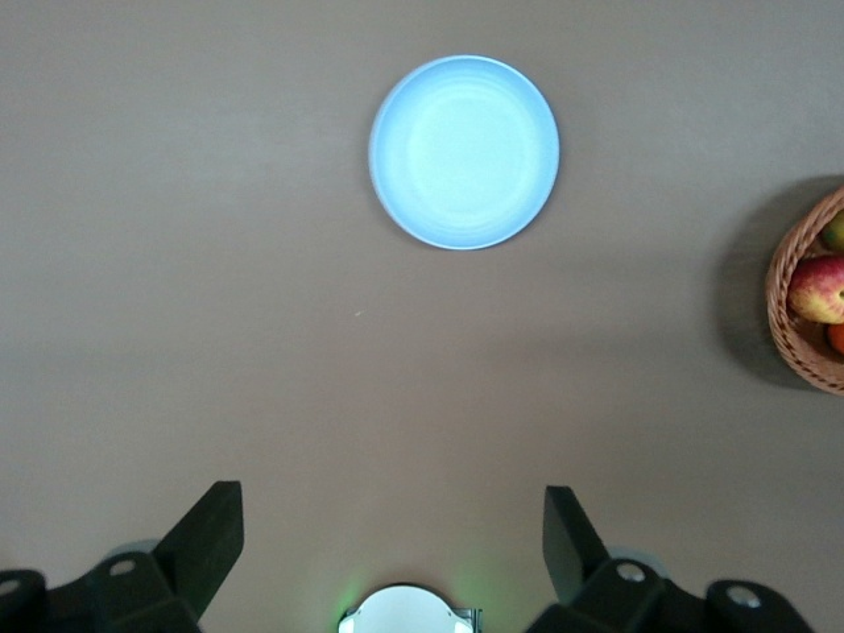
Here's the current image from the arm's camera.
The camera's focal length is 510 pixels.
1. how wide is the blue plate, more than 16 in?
no
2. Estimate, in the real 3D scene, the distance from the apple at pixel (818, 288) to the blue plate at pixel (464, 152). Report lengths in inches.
approx. 15.4 in
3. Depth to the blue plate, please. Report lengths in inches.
approx. 22.1 in
